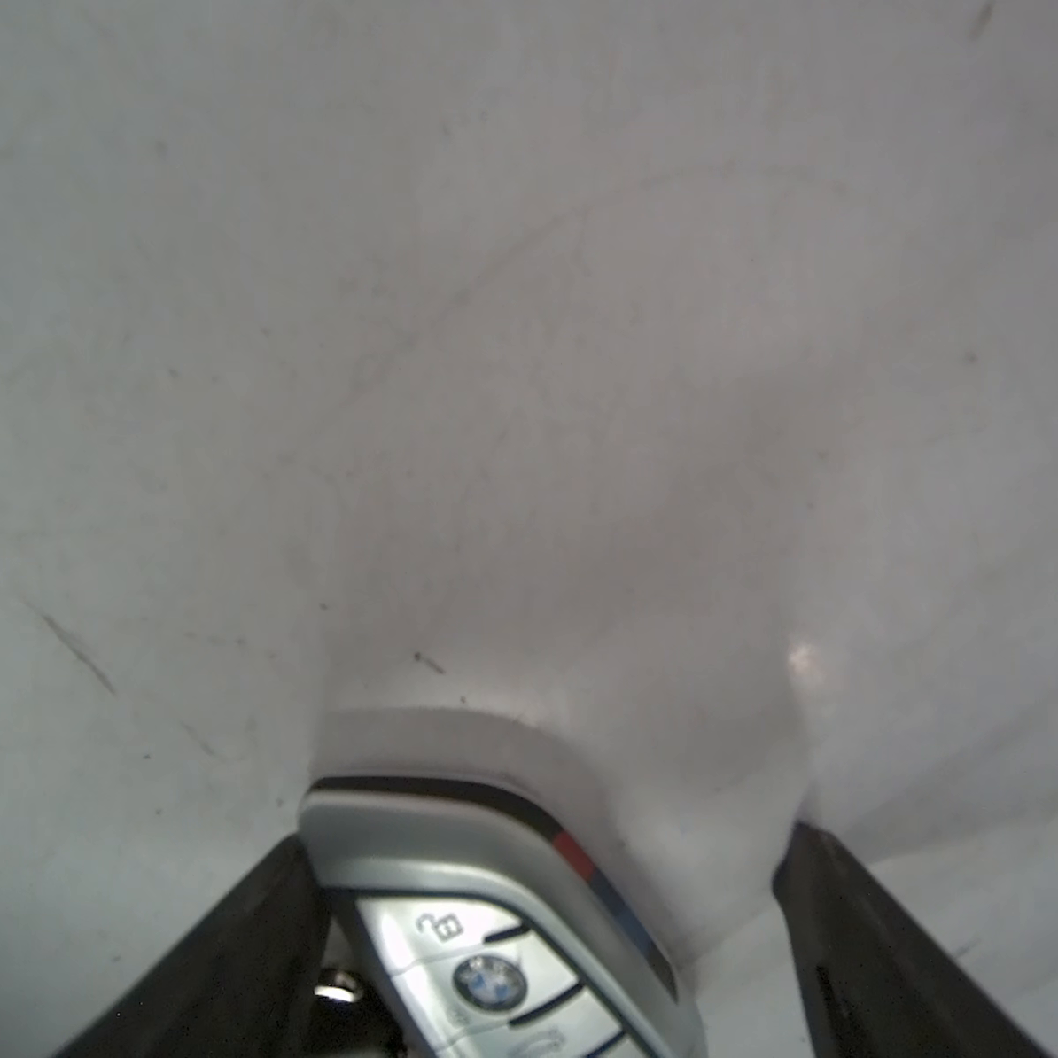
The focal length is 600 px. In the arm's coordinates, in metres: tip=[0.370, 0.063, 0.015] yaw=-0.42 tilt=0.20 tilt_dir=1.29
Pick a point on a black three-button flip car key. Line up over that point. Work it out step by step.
Black three-button flip car key: at (430, 927)
Where the gripper would land: (565, 865)
Error right in the image ≈ -0.019 m
Error up in the image ≈ 0.000 m
Image right, in the arm's axes = (cos(yaw), sin(yaw)) = (cos(-0.42), sin(-0.42)) = (0.913, -0.408)
Image up, in the arm's axes = (-sin(yaw), cos(yaw)) = (0.408, 0.913)
Move = error right × image right + error up × image up = -0.019 × (0.913, -0.408) + 0.000 × (0.408, 0.913) = (-0.017, 0.008) m
Target = tip + move = (0.370, 0.063) + (-0.017, 0.008) = (0.353, 0.071) m
Distance to move = √((-0.017)² + 0.008²) = 0.019 m
Already lined up (within 0.02 m)? 0.019 < 0.02, so yes
